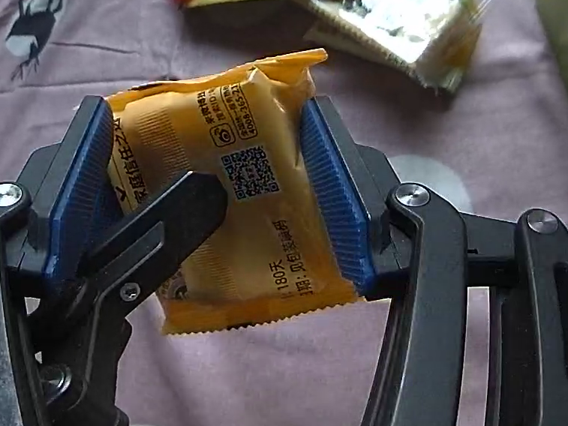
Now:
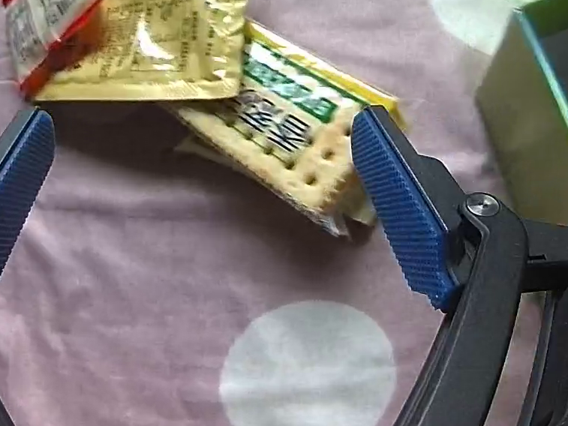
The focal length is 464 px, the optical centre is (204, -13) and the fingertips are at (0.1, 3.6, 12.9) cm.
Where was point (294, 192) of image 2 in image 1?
[396, 53]
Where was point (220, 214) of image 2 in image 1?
[337, 87]
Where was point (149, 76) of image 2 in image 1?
out of view
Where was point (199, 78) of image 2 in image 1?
out of view
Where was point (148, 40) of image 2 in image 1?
out of view
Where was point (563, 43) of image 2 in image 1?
out of view
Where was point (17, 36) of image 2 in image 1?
out of view
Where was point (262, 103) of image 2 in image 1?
out of view
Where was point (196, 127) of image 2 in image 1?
[323, 11]
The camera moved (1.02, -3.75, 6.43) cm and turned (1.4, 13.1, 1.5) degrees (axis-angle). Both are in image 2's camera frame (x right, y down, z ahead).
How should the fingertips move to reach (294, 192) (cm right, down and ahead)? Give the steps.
In image 1: (396, 53)
Lens distortion: too large to triangulate
Depth by eye ≈ 14.6 cm
Right of the camera ≈ 3.1 cm
Down from the camera ≈ 7.0 cm
From the fingertips = (right, down, depth) - fingertips = (3.1, 7.0, 14.6) - (0.1, 3.6, 12.9) = (3.0, 3.4, 1.7) cm
Between the fingers? no
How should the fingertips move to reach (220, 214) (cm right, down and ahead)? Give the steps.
In image 1: (337, 87)
Lens distortion: too large to triangulate
Depth by eye ≈ 17.8 cm
Right of the camera ≈ 0.7 cm
Down from the camera ≈ 9.5 cm
From the fingertips = (right, down, depth) - fingertips = (0.7, 9.5, 17.8) - (0.1, 3.6, 12.9) = (0.6, 5.9, 4.9) cm
Between the fingers? no
